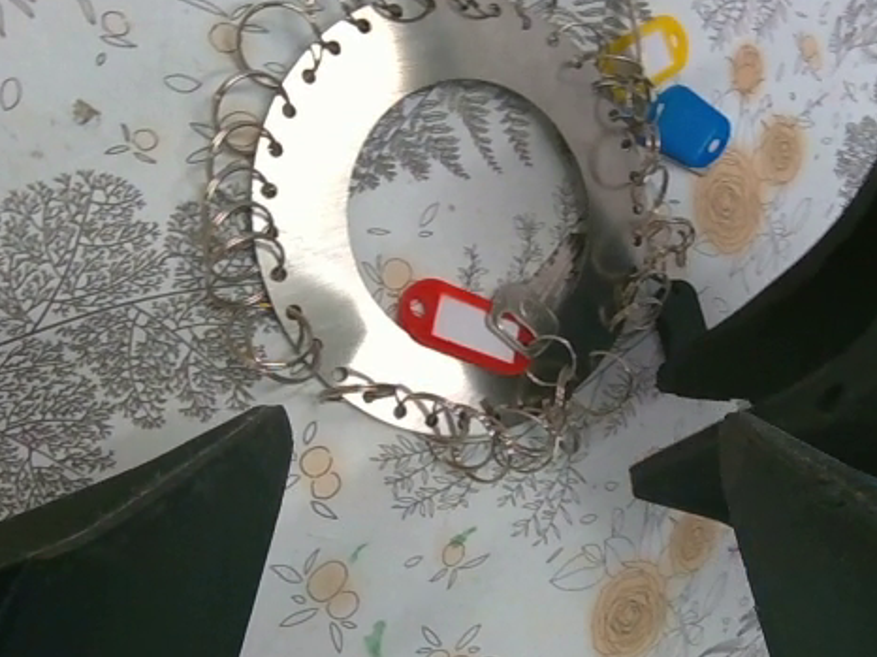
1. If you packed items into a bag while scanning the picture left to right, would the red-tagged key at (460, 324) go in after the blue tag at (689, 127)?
no
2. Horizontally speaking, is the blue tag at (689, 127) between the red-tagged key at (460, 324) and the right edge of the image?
yes
